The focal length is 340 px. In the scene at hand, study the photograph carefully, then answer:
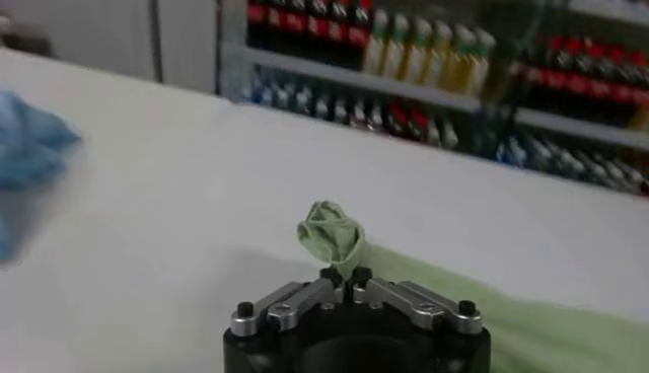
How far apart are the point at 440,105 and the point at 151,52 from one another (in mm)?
1609

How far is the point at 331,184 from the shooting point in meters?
0.403

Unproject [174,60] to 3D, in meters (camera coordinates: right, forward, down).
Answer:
(-0.861, 1.910, -0.755)

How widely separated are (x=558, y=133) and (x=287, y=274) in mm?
1569

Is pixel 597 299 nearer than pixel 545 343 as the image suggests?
No

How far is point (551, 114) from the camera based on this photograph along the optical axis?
117.8 cm

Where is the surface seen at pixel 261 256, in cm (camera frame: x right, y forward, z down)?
(-5.5, 29.2, 5.7)

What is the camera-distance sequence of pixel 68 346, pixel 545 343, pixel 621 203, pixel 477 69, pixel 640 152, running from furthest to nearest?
pixel 640 152 → pixel 477 69 → pixel 621 203 → pixel 545 343 → pixel 68 346

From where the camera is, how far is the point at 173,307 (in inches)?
9.36

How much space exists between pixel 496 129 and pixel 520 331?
100.3 centimetres

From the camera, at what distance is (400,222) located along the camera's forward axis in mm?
368

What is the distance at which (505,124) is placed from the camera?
1.121 metres

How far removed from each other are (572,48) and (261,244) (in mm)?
1308

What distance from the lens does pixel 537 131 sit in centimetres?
141.7

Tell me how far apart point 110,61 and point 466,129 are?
204.7cm

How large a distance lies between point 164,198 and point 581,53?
1372mm

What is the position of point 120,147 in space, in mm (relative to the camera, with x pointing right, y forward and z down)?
(-238, 387, -52)

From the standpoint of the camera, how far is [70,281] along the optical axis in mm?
239

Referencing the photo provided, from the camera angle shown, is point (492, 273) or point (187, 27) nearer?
point (492, 273)

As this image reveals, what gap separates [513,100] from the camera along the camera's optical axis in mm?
1084

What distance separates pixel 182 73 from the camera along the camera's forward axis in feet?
6.378

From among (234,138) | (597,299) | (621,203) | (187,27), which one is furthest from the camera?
(187,27)

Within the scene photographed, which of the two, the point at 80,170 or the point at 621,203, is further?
the point at 621,203
